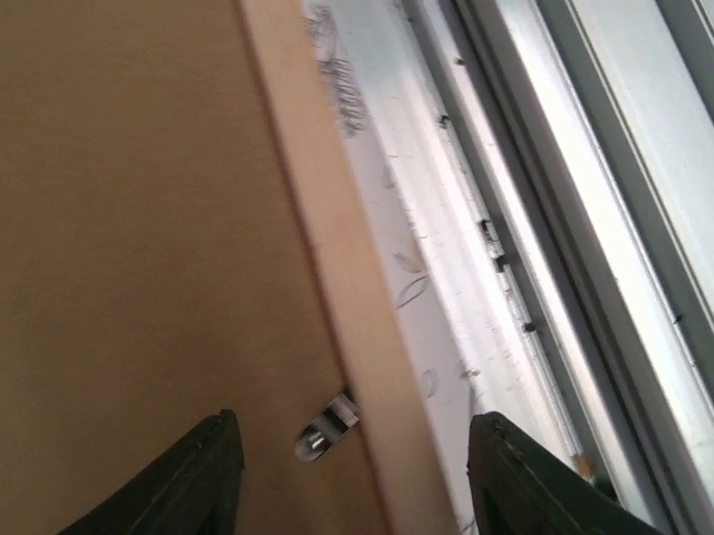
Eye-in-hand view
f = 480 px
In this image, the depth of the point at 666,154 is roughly 0.126 m.
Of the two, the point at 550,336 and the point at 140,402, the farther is the point at 550,336.
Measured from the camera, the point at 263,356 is 0.117 m away.
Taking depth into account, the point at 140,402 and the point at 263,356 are 0.033 m apart.
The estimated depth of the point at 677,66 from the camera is 0.128 m.
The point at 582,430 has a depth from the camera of 0.143 m.
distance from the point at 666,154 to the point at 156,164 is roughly 0.132 m
